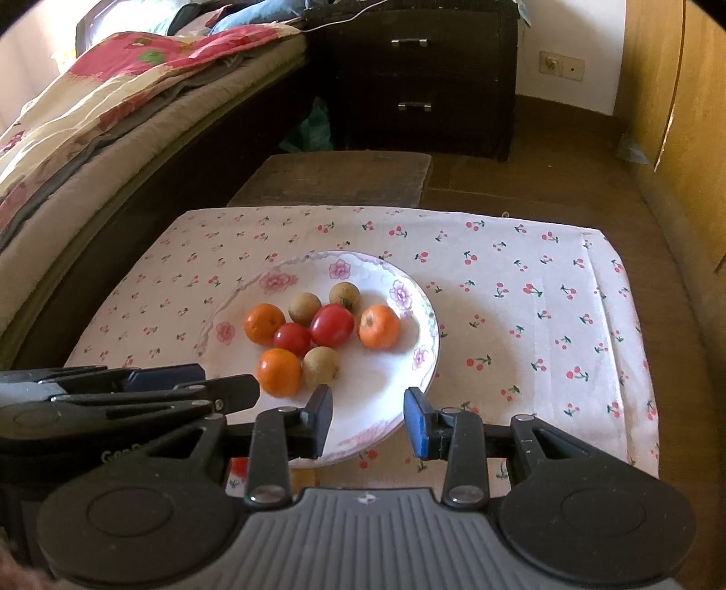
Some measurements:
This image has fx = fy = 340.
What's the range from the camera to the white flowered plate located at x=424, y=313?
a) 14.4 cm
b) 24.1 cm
b
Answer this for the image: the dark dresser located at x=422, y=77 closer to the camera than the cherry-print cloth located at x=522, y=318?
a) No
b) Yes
a
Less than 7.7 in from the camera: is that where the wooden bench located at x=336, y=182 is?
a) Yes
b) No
b
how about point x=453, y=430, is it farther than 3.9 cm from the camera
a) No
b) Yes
b
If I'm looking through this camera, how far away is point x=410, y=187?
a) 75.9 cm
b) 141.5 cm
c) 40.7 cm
c
